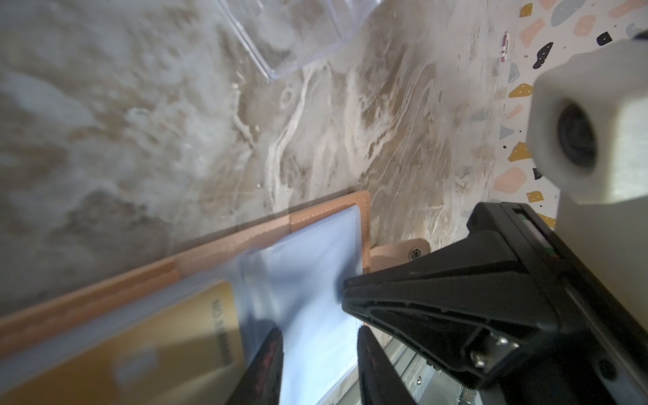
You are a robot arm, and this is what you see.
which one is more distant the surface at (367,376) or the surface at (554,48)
surface at (554,48)
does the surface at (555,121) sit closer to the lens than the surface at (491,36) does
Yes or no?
Yes
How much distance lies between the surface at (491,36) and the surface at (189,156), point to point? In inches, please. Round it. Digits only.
16
